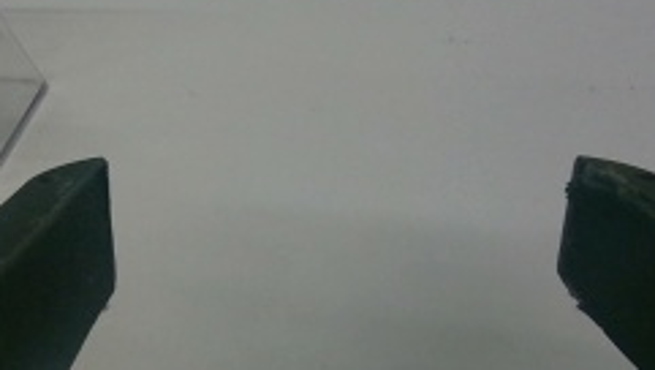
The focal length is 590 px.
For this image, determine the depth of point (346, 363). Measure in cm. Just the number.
16.0
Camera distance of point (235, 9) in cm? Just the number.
25.1
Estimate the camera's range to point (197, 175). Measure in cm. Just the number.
20.2
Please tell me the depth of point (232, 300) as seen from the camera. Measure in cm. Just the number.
17.5
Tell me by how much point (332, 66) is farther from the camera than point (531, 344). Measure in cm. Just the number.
6.6
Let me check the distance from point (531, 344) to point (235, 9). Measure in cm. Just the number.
17.6
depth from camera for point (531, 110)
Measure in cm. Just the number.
20.0
